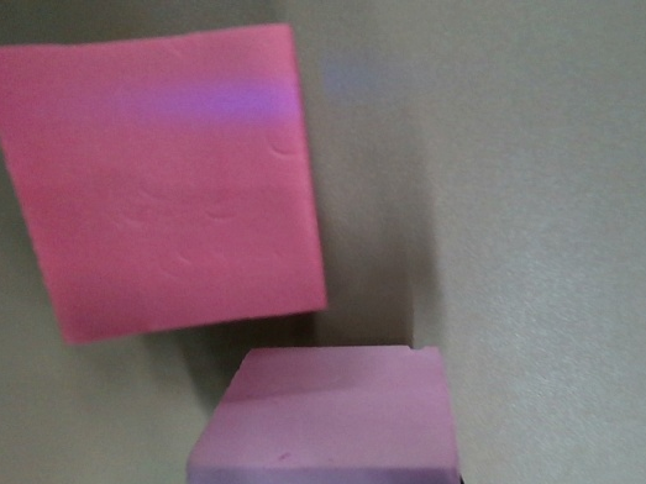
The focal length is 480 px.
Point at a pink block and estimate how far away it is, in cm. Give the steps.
Position in the image: (155, 153)
Edges: (18, 197), (307, 160)
Size in pixels = √((307 − 18)² + (197 − 160)²) = 291 px
True size ≈ 6.1 cm
Distance from the camera = focal length × true size ÷ size in pixels = 480 × 6.1 ÷ 291 = 10.1 cm
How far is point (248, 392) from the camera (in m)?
0.137
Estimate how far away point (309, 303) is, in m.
0.111
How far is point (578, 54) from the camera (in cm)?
15.0
